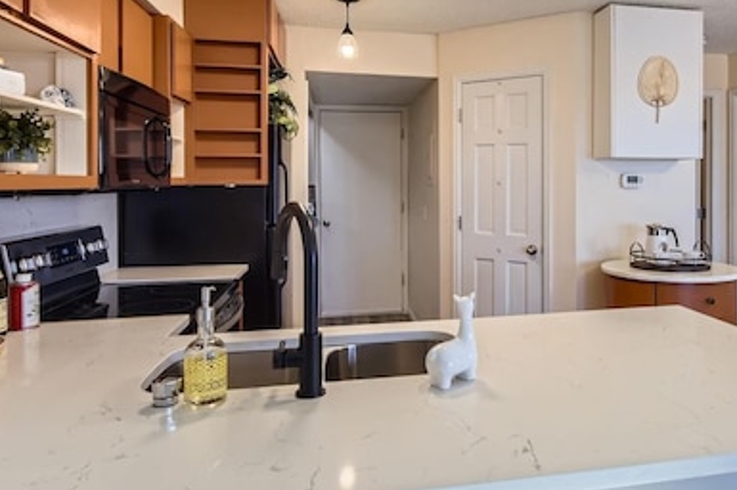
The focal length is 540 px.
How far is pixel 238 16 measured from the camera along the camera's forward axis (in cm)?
291

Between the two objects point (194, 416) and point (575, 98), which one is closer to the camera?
point (194, 416)

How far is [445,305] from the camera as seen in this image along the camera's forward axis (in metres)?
3.94

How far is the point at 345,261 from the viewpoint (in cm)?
534

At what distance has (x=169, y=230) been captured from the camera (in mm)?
3114

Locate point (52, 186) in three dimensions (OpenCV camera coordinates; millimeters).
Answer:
(-772, -159, 1513)

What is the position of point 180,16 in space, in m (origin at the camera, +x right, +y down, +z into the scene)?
(-0.92, -1.16, 2.82)

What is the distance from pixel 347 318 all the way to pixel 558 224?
2558 millimetres

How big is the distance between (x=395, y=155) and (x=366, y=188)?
428 mm

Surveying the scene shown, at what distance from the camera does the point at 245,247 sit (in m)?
3.17

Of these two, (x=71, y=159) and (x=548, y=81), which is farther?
(x=548, y=81)

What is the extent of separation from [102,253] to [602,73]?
2.83m

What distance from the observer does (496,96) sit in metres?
3.52

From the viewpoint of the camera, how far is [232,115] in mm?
3033

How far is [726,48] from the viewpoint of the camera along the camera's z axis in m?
3.78

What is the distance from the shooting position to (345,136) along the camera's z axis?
528 centimetres

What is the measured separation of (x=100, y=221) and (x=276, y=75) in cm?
136

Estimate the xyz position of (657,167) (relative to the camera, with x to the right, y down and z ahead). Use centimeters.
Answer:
(187, -50, 323)

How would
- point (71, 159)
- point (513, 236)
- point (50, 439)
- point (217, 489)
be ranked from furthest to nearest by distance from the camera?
point (513, 236), point (71, 159), point (50, 439), point (217, 489)

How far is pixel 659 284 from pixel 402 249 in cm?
289

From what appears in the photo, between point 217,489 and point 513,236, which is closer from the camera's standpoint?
point 217,489

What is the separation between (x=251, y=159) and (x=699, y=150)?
2661mm

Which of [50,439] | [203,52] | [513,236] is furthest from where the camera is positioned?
[513,236]
